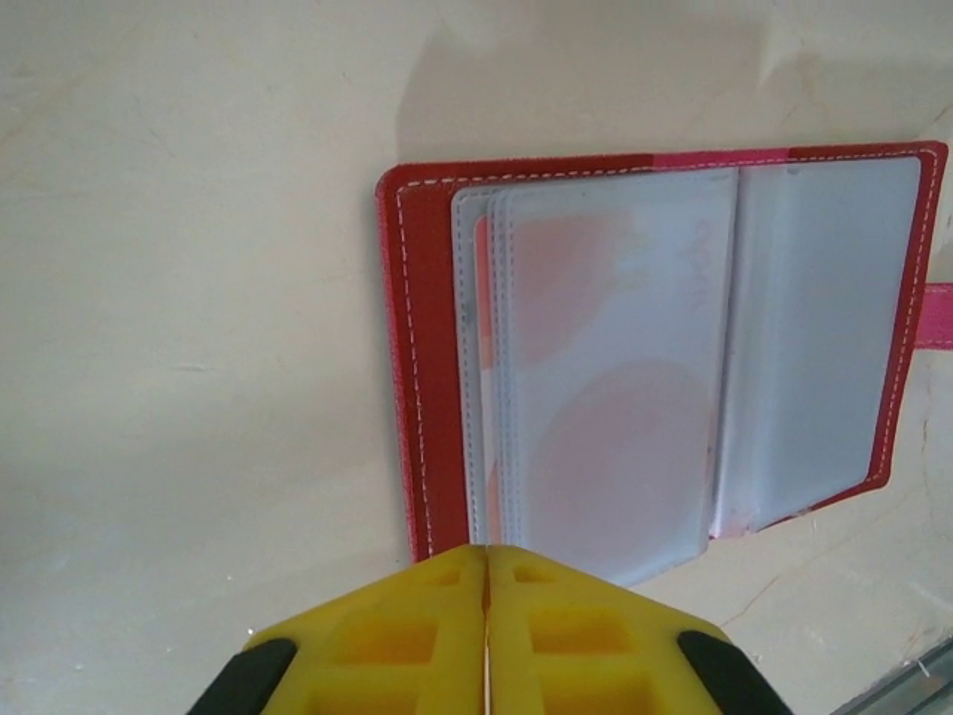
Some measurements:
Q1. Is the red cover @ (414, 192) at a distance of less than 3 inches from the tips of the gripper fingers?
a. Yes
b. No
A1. a.

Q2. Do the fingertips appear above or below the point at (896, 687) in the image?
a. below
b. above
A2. b.

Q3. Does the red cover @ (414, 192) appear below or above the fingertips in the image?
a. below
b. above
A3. b.

